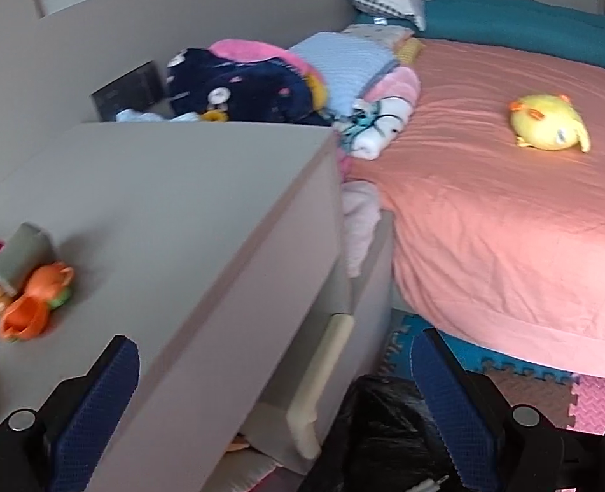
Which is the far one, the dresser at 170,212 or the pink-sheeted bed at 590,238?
pink-sheeted bed
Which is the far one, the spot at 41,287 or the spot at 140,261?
spot at 140,261
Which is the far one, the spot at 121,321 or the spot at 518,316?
spot at 518,316
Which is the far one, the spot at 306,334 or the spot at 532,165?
spot at 532,165
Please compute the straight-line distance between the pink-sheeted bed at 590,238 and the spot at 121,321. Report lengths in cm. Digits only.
79.3
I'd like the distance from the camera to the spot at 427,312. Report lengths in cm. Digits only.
88.7
